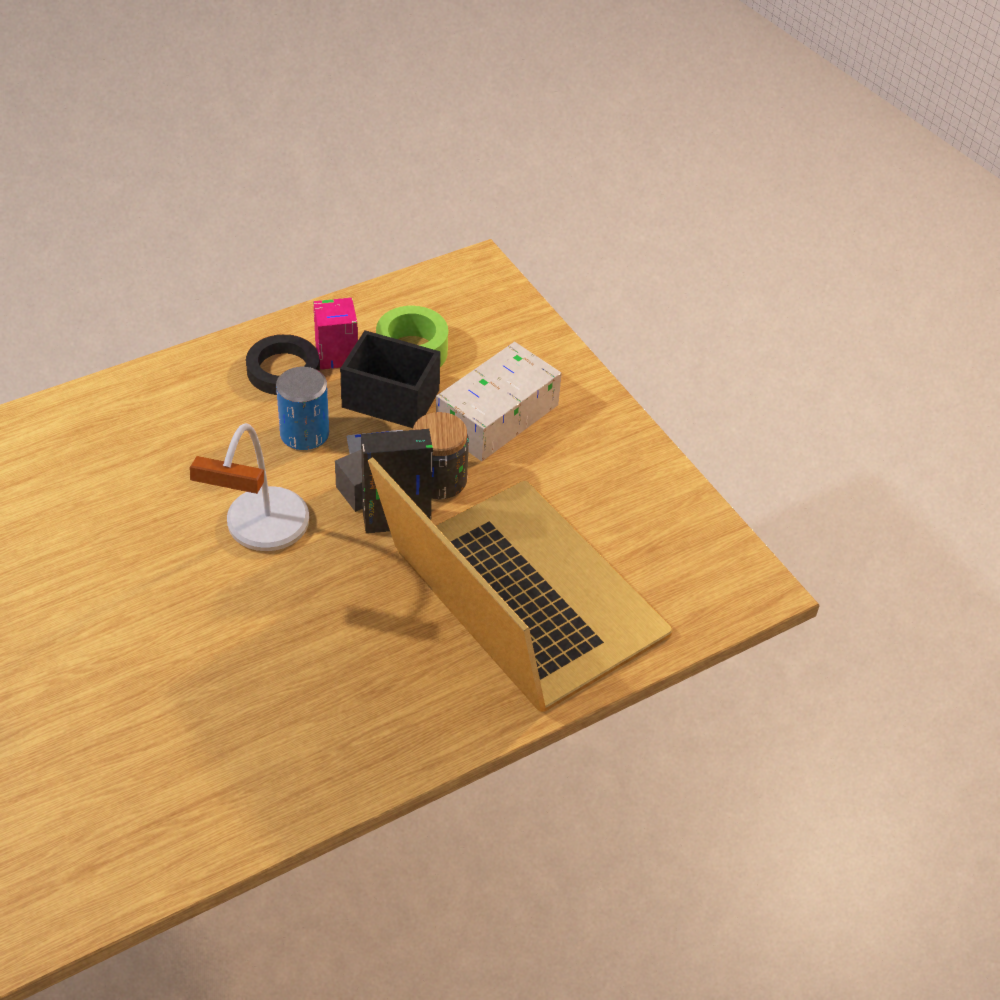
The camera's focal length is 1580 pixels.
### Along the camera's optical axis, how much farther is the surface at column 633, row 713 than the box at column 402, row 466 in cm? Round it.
About 101 centimeters

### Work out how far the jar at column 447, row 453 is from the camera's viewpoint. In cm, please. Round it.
About 225 centimeters

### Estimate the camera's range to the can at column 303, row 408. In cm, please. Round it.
About 230 centimeters

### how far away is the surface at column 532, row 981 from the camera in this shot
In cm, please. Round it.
About 279 centimeters

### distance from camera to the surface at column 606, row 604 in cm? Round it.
About 219 centimeters

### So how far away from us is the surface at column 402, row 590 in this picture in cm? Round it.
About 221 centimeters

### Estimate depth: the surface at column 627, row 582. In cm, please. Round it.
About 222 centimeters

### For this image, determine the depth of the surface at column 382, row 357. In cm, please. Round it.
About 246 centimeters

